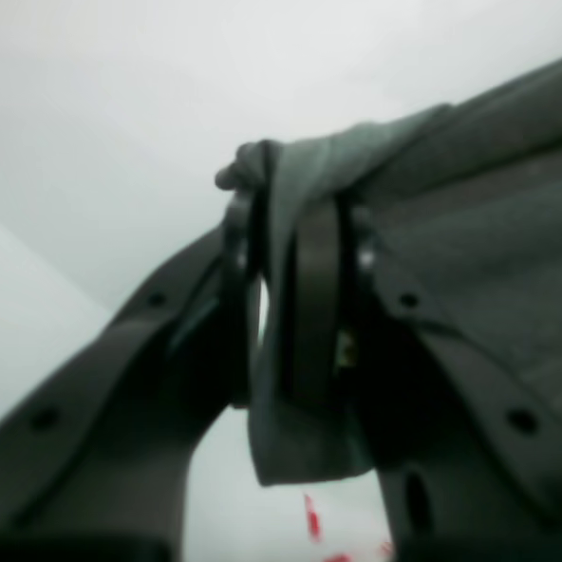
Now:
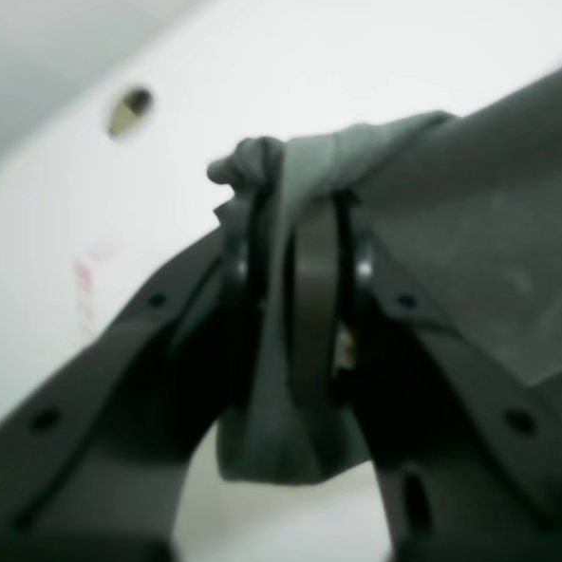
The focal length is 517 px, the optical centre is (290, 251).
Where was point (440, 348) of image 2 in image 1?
on the gripper
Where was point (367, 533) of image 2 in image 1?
out of view
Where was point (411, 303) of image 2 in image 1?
on the gripper
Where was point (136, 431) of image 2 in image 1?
on the gripper
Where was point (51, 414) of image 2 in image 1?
on the gripper
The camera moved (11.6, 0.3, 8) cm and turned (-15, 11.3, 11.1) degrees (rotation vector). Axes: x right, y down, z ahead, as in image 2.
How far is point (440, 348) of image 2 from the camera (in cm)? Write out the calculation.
In image 1: it moves with the camera, so can't triangulate
Estimated depth: about 7.6 cm
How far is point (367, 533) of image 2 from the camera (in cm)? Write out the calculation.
In image 1: out of view, so can't triangulate
Estimated depth: about 25.7 cm
